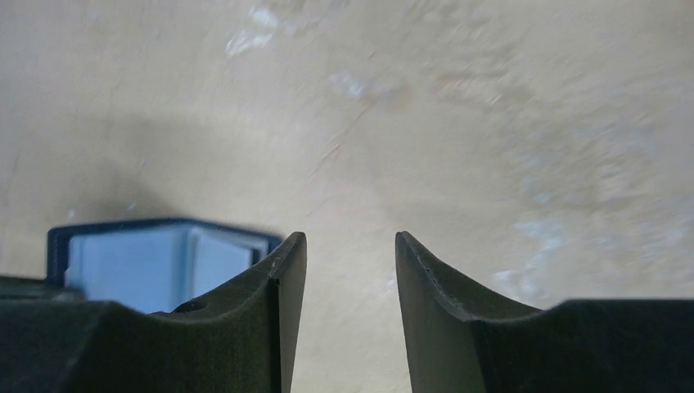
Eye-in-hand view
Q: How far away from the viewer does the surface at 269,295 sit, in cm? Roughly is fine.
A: The depth is 9 cm.
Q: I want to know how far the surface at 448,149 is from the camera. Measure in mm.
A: Somewhere near 228 mm.
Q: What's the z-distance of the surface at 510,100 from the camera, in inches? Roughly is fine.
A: The surface at 510,100 sits about 9 in away.
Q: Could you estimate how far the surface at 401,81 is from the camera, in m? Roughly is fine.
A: Maybe 0.23 m.
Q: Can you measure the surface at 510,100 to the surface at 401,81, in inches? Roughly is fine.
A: Best guess: 3 in.
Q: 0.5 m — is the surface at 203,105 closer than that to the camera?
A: yes
